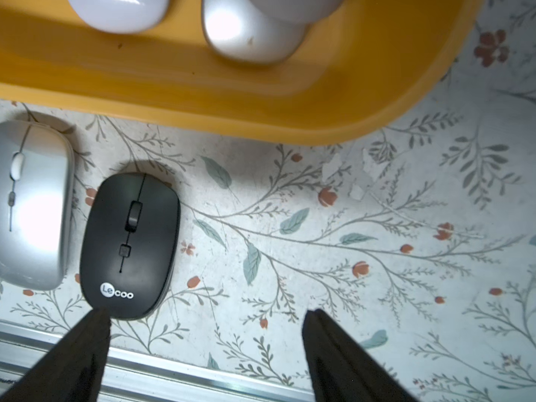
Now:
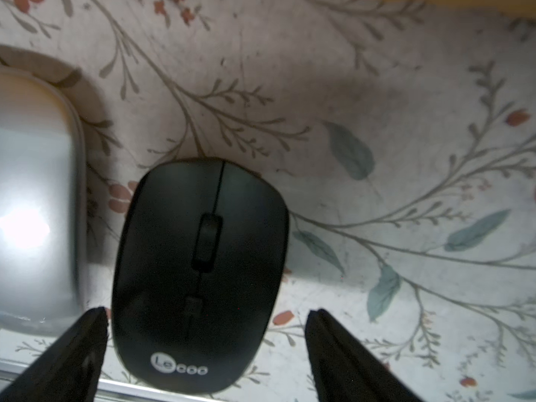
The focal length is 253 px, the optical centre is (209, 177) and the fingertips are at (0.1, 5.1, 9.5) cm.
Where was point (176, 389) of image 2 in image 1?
[113, 307]
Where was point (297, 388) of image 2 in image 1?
[209, 343]
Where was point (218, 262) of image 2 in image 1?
[139, 226]
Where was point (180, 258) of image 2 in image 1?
[119, 225]
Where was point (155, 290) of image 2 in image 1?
[104, 243]
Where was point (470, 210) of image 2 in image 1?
[288, 208]
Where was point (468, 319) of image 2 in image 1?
[307, 282]
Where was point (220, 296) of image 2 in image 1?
[140, 247]
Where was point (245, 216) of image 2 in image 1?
[155, 203]
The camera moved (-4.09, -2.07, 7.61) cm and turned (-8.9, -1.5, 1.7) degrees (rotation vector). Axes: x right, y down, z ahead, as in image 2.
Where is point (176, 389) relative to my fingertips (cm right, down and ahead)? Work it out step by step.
Match in image 1: (113, 307)
Lens distortion: small
Corrected for the turn = (113, 307) rotated by (8.9, 1.5, -1.7) degrees = (129, 262)
Shift in y = 262 − 389 = -127 px
Pixels from centre = 262 − 177 = 85 px
Depth = (focal length × move down − pixels from centre × move ahead) ÷ shift = (253 × (-2.07) − 85 × 7.61) ÷ (-127) = (-523.71 − 646.85) ÷ (-127) = -1170.56 ÷ (-127) = 9.2 cm
Right of the camera ≈ -1.2 cm
Down from the camera ≈ 7.2 cm
Offset = (right, down, depth) − fingertips = (-1.2, 7.2, 9.2) − (0.1, 5.1, 9.5) = (-1.3, 2.1, -0.3) cm
Between the fingers? maybe
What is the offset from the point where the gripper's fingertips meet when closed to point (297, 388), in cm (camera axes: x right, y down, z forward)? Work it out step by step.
Match in image 1: (209, 343)
Lens distortion: small
Corrected for the turn = (209, 343) rotated by (8.9, 1.5, -1.7) degrees = (219, 292)
Shift in y = 292 − 388 = -96 px
Pixels from centre = 292 − 177 = 115 px
Depth = (focal length × move down − pixels from centre × move ahead) ÷ shift = (253 × (-2.07) − 115 × 7.61) ÷ (-96) = (-523.71 − 875.15) ÷ (-96) = -1398.86 ÷ (-96) = 14.6 cm
Right of the camera ≈ 5.1 cm
Down from the camera ≈ 11.4 cm
Offset = (right, down, depth) − fingertips = (5.1, 11.4, 14.6) − (0.1, 5.1, 9.5) = (5.0, 6.3, 5.1) cm
Between the fingers? no
